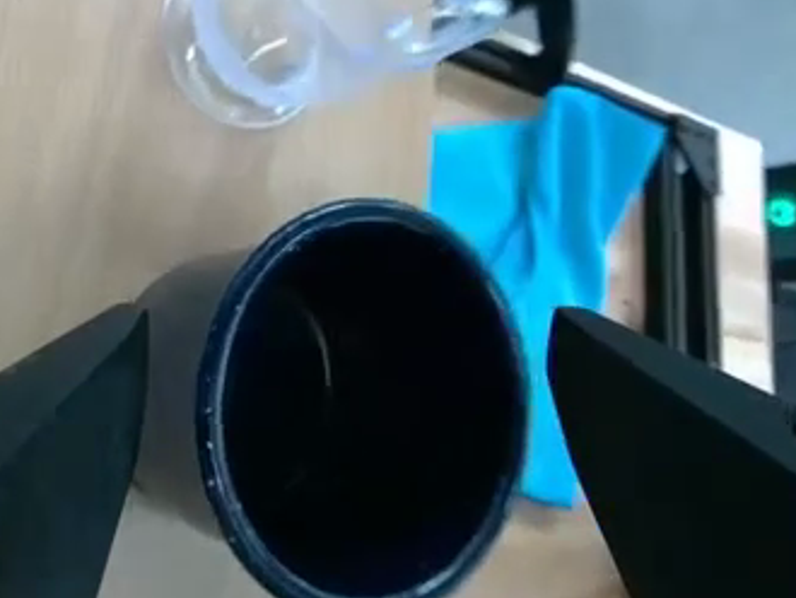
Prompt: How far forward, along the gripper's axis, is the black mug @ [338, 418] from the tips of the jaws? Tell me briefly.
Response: Around 15.4 cm forward.

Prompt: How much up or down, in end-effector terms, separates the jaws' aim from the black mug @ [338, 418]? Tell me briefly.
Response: Shift 12.0 cm down to line up.

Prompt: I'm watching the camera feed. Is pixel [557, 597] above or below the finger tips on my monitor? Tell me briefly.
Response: Pixel [557, 597] appears below the finger tips in the 2D image.

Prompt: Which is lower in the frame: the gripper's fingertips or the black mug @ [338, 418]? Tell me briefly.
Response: In the frame, the black mug @ [338, 418] appears lower than the gripper's fingertips.

